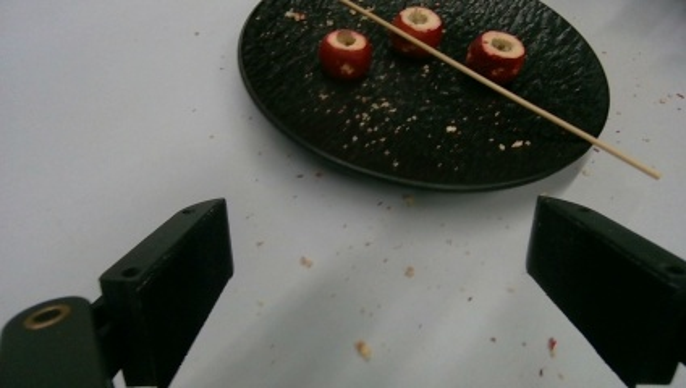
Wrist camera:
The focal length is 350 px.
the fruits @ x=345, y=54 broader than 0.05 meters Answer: no
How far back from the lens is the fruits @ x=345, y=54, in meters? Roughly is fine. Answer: 0.19 meters
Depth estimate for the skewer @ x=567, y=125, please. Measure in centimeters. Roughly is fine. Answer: 17 centimeters
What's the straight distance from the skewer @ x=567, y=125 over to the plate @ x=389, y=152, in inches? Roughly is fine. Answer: 4 inches
